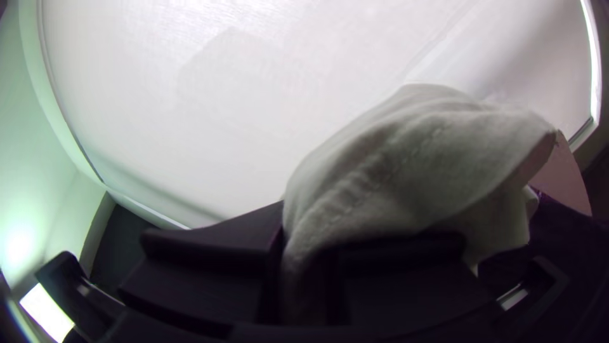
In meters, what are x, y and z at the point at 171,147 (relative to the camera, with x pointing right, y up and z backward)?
(-0.367, -0.004, -0.520)

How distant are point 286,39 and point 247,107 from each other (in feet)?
0.51

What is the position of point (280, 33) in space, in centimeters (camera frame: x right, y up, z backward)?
(-3.3, 15.3, -27.1)

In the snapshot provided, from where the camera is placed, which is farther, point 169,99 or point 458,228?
point 169,99

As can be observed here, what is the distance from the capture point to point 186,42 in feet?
0.93

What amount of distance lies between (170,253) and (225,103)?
1.253 ft

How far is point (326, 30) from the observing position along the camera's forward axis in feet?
0.86

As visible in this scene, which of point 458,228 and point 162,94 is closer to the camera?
point 458,228

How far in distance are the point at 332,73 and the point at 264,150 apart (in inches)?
9.71

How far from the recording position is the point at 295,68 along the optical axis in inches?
12.36

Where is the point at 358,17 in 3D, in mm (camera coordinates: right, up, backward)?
(68, 164, -239)

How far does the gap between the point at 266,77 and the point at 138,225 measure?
6.383 feet

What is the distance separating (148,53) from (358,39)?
0.36 m

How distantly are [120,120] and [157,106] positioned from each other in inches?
8.10

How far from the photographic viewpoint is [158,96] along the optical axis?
378 millimetres

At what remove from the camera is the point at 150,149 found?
1.800ft

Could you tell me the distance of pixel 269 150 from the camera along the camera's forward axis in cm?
48.1

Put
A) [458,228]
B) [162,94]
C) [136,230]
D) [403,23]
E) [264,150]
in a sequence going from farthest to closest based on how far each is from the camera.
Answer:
1. [136,230]
2. [264,150]
3. [162,94]
4. [403,23]
5. [458,228]

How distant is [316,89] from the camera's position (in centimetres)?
34.0

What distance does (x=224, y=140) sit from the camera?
473 millimetres

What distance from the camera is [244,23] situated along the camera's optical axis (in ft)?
0.86

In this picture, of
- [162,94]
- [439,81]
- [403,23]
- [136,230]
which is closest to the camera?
[403,23]

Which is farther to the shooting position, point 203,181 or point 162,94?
point 203,181
